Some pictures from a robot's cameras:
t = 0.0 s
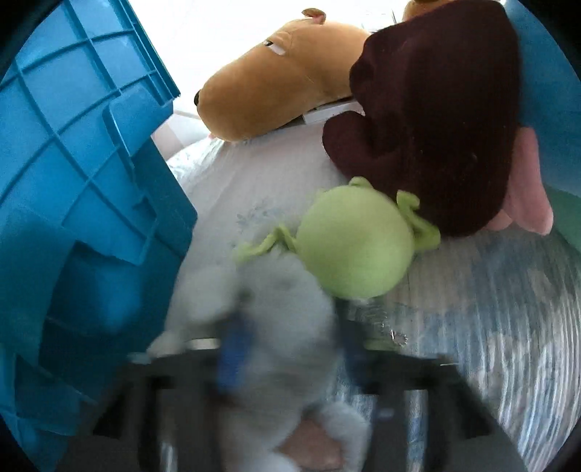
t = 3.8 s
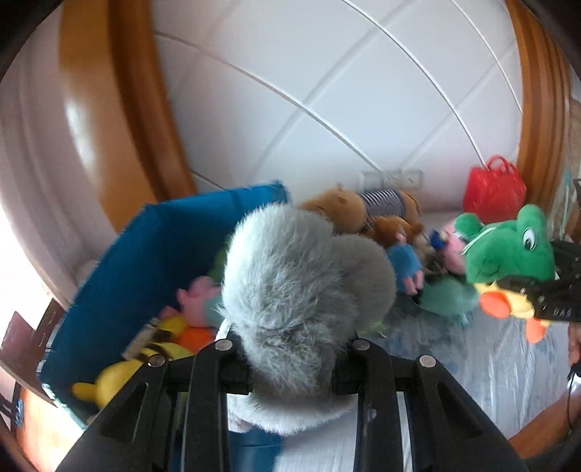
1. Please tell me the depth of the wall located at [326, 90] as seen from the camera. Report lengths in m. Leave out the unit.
0.546
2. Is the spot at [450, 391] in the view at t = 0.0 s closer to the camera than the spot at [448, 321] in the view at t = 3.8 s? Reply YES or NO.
YES
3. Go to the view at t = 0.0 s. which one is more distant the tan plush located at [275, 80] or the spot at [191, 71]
spot at [191, 71]
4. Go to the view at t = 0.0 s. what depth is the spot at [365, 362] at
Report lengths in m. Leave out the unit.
0.066
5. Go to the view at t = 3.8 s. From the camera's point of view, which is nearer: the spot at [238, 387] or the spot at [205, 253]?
spot at [238, 387]
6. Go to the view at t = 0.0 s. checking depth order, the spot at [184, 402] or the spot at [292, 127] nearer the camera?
spot at [184, 402]
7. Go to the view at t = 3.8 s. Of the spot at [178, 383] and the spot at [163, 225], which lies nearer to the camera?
spot at [178, 383]
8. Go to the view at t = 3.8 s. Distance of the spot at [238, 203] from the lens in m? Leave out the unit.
0.462
